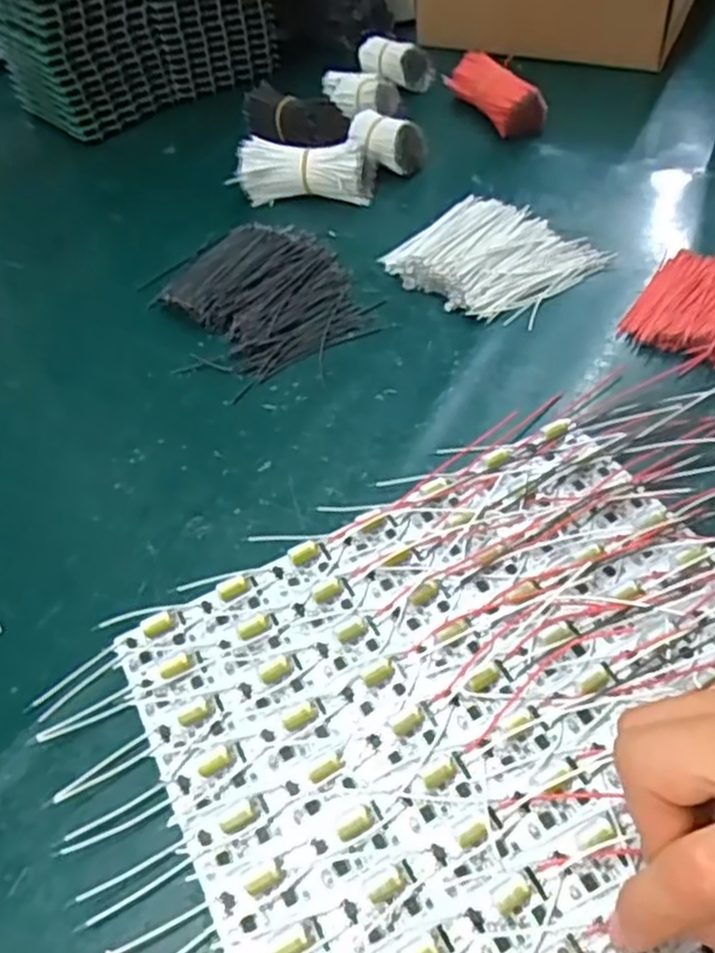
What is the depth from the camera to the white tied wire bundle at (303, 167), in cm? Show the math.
Opposite edges: (235, 171), (375, 177)
Physical size across the view ≈ 9.8 cm
Size in pixels = √((375 − 235)² + (177 − 171)²) = 140 px
Focal length ≈ 750 px
Distance from the camera = focal length × physical size ÷ size in pixels = 750 × 9.8 ÷ 140 = 52.5 cm
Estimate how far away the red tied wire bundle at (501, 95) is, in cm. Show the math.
Opposite edges: (460, 60), (541, 132)
Physical size across the view ≈ 8.2 cm
Size in pixels = √((541 − 460)² + (132 − 60)²) = 108 px
Distance from the camera = focal length × physical size ÷ size in pixels = 750 × 8.2 ÷ 108 = 56.9 cm
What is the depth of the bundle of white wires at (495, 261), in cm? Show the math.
Opposite edges: (380, 263), (612, 256)
Physical size across the view ≈ 14.5 cm
Size in pixels = √((612 − 380)² + (263 − 256)²) = 232 px
Distance from the camera = focal length × physical size ÷ size in pixels = 750 × 14.5 ÷ 232 = 46.9 cm
